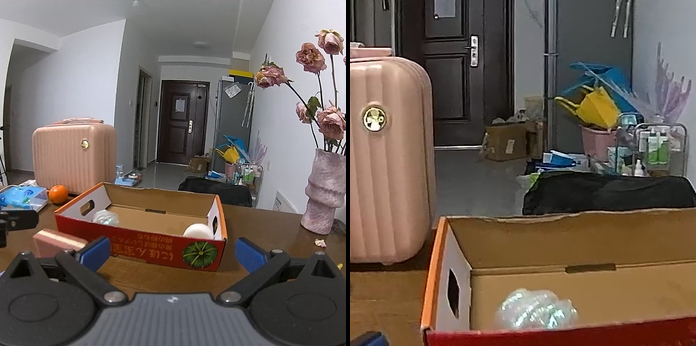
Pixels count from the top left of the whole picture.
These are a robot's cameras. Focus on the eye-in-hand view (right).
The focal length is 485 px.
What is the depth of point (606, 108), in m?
2.602
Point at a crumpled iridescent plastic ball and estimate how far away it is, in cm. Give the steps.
Pixel: (537, 309)
Opposite edges: (497, 310), (576, 310)
Span in the image = 576 - 497 = 79 px
Real span ≈ 6.2 cm
Depth = focal length · real span / span in the image = 485 · 6.2 / 79 = 38.1 cm
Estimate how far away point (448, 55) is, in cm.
448.3
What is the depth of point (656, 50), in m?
2.431
